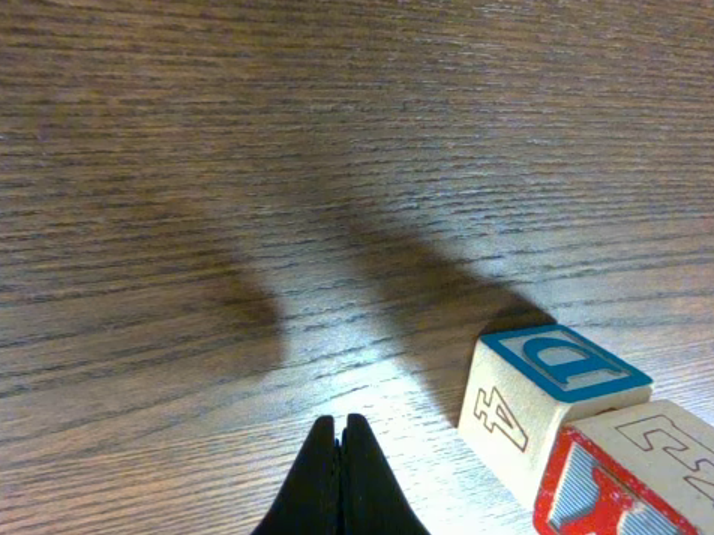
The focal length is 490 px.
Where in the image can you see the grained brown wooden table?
89,149
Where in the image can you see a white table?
Not in frame.
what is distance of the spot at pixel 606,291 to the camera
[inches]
About 5.5 inches.
